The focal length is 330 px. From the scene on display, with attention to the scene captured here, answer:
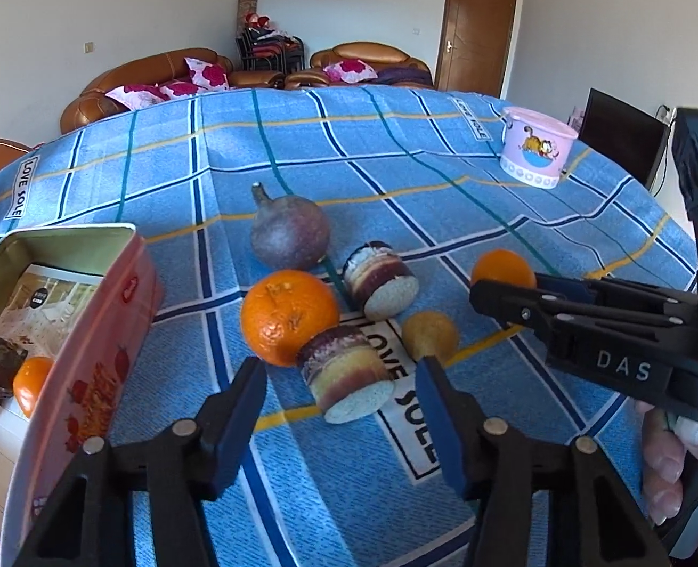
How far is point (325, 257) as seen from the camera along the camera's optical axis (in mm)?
211

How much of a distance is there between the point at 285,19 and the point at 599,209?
4340mm

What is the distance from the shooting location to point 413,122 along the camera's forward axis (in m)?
0.39

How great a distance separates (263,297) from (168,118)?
1.017 feet

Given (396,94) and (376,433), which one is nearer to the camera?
(376,433)

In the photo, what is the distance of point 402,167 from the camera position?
1.050ft

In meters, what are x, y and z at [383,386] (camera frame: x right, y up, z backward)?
(0.013, -0.040, -0.121)

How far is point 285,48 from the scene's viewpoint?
2.95 metres

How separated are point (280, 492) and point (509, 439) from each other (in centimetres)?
8.7

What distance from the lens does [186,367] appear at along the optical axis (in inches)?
5.58

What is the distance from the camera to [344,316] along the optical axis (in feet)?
0.57

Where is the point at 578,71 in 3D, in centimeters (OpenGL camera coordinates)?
(207.1, 187.5, -189.0)

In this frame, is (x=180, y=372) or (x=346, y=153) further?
(x=346, y=153)

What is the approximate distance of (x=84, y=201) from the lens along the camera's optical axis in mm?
239

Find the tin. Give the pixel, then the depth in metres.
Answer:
[84,343], 0.101 metres

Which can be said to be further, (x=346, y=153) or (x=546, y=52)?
(x=546, y=52)

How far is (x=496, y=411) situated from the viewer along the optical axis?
13.7 cm

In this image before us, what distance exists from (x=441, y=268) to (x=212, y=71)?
123.17 inches

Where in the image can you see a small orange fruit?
(31, 383)
